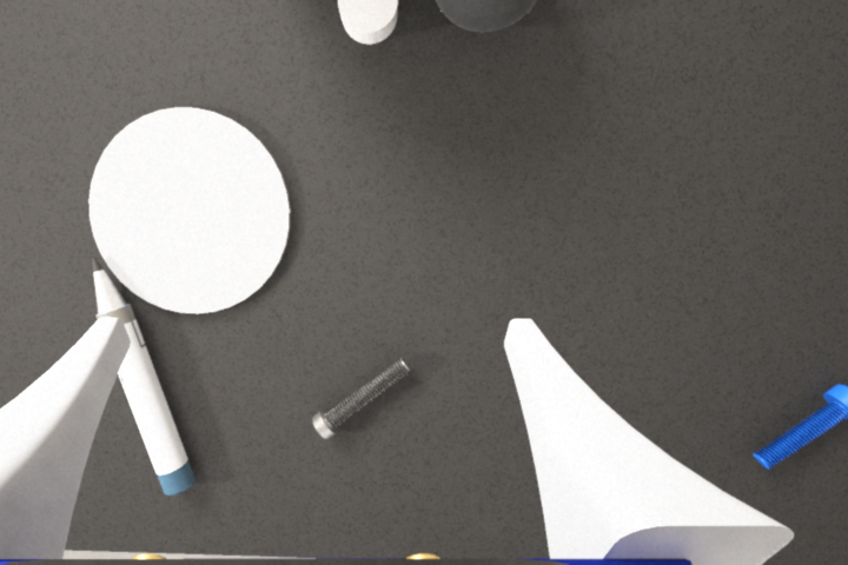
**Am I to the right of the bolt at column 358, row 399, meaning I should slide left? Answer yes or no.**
No.

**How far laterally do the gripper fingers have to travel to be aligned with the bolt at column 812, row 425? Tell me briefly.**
Approximately 20.2 centimetres to the right.

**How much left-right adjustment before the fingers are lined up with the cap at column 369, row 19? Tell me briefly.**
Just about 1.5 centimetres to the right.

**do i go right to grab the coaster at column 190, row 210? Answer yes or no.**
No.

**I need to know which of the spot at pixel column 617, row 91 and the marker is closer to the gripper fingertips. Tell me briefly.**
Go with the marker.

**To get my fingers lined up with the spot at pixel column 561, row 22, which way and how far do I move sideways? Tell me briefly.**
9.2 centimetres to the right, approximately.

